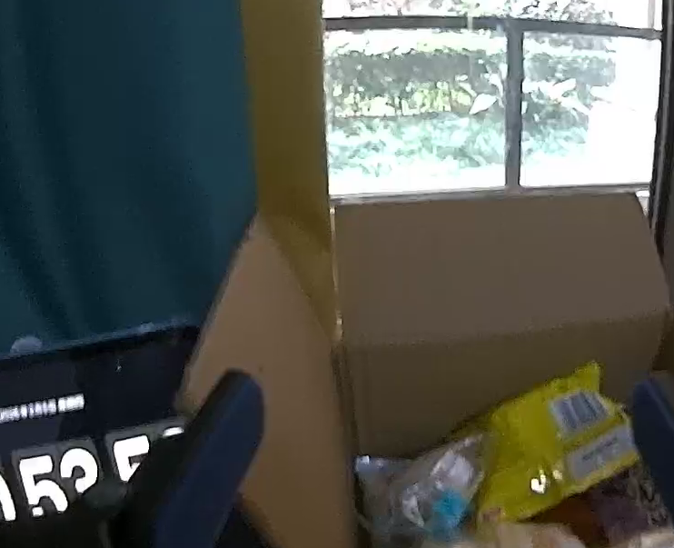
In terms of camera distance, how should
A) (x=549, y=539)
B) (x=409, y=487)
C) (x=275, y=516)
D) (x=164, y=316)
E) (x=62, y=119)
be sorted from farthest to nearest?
1. (x=164, y=316)
2. (x=409, y=487)
3. (x=62, y=119)
4. (x=549, y=539)
5. (x=275, y=516)

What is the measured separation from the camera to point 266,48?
281mm

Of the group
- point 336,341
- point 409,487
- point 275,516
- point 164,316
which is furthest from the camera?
point 336,341

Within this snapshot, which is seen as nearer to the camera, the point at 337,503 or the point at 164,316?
the point at 337,503

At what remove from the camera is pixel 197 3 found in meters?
0.245

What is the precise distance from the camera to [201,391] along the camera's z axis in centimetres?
16.9

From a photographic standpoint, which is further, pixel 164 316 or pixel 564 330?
pixel 564 330

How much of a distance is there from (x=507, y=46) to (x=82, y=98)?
176.4 centimetres

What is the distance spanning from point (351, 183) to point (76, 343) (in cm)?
164.8

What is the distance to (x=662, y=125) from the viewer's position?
44.6 cm

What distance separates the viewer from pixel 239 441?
104 mm

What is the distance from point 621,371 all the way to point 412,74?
155.0 centimetres

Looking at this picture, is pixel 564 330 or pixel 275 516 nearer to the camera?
pixel 275 516

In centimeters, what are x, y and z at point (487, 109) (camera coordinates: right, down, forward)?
(51.4, -57.4, 182.7)

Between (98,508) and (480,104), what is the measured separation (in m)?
1.925

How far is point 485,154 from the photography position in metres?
1.901

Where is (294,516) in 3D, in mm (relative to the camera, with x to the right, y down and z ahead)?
(-19, 90, 194)

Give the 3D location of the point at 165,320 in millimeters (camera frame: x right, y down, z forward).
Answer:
(-110, 30, 344)

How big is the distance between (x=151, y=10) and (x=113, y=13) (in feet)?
0.070

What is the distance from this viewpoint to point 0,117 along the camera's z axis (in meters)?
0.271

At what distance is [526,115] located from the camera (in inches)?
72.90

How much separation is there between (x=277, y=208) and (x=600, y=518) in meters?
0.292

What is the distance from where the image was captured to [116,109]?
0.270 metres
